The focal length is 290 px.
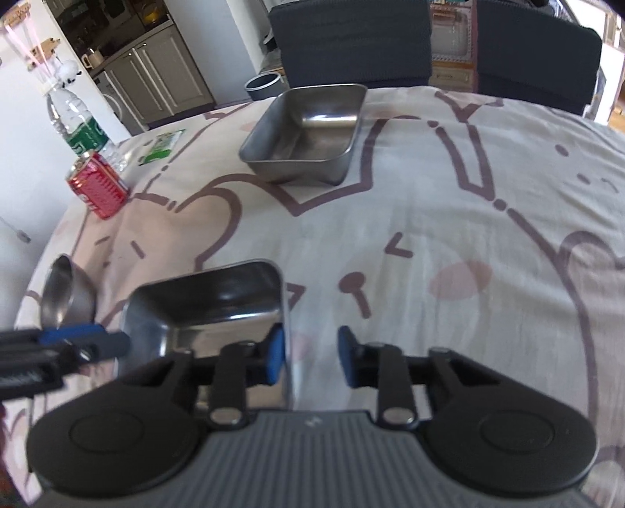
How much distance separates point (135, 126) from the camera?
218.4cm

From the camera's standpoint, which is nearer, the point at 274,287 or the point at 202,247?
the point at 274,287

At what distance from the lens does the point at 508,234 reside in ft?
0.64

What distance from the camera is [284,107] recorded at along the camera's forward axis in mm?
301

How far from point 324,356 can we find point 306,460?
145mm

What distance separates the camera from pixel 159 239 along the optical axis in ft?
0.94

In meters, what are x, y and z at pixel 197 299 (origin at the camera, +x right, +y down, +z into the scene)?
(-0.081, 0.024, 0.194)

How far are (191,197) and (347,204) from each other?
0.589 feet

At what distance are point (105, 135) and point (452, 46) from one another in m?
1.82

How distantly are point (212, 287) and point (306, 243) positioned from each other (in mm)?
85

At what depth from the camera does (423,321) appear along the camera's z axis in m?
0.18

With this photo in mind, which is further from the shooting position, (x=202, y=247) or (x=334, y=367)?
(x=202, y=247)

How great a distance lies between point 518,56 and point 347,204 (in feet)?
2.47

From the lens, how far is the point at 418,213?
0.737ft

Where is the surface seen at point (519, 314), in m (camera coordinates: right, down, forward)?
(0.146, 0.035, 0.164)

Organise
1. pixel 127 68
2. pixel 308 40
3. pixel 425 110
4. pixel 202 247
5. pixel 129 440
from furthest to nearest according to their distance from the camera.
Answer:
pixel 127 68 > pixel 308 40 > pixel 425 110 > pixel 202 247 > pixel 129 440

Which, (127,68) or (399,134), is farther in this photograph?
(127,68)

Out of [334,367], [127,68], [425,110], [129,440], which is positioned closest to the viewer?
[129,440]

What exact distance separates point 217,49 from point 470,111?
1.97m

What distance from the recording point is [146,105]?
6.548 feet

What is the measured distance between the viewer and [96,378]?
0.22 m

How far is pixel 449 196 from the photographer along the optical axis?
22.5cm

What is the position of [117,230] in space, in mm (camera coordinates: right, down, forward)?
(-257, -46, 320)
